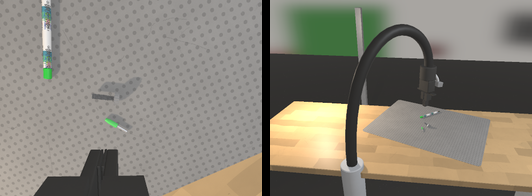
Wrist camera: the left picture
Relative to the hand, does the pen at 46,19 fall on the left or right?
Left
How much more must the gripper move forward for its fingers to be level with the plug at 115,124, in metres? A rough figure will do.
0.13 metres
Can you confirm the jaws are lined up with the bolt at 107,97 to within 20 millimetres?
No
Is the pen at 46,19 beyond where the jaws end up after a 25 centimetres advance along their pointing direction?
No
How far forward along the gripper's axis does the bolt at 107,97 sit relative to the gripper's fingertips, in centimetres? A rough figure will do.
12 centimetres
